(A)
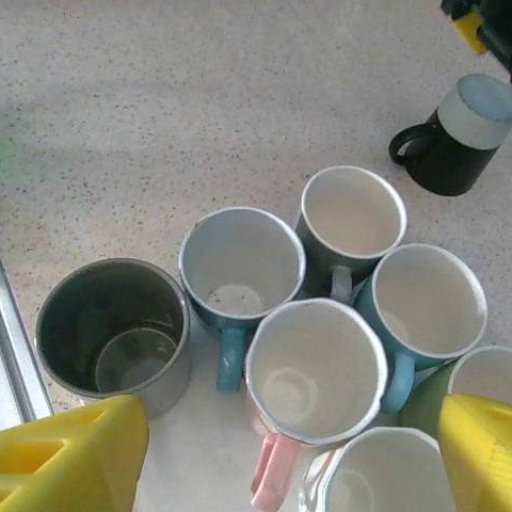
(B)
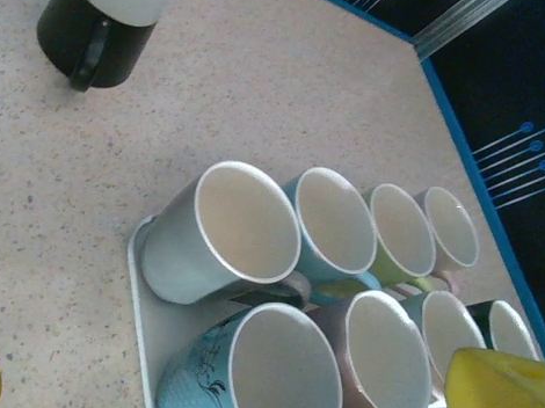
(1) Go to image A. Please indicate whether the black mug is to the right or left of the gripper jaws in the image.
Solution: right
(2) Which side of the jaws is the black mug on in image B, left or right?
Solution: left
